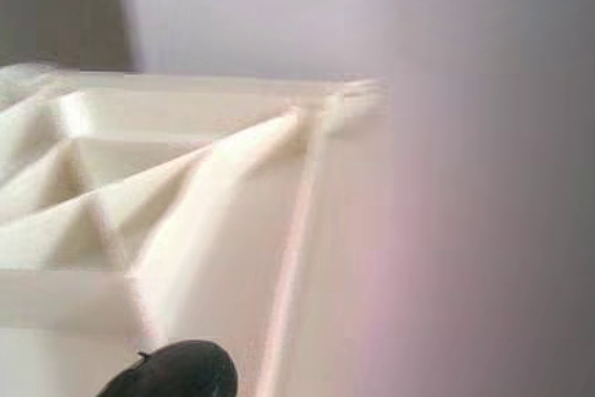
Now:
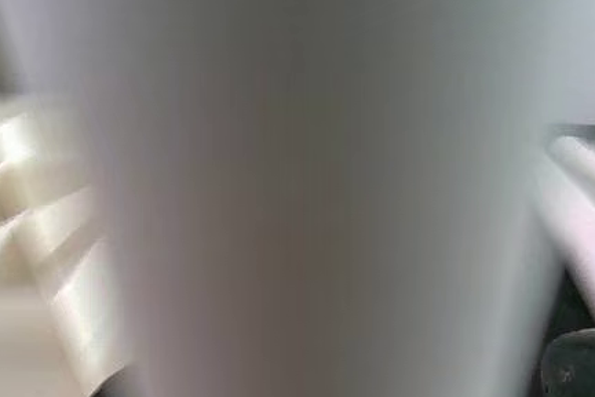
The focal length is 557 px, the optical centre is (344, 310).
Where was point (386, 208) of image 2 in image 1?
out of view
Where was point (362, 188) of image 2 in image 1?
out of view
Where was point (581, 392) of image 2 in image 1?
on the gripper
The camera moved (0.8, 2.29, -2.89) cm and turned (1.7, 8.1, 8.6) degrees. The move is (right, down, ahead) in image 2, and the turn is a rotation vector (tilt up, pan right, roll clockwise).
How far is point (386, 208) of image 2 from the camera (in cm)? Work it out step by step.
In image 1: out of view, so can't triangulate
Estimated depth ~ 4.8 cm
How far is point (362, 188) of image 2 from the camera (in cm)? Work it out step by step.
In image 1: out of view, so can't triangulate
Estimated depth ~ 4.6 cm
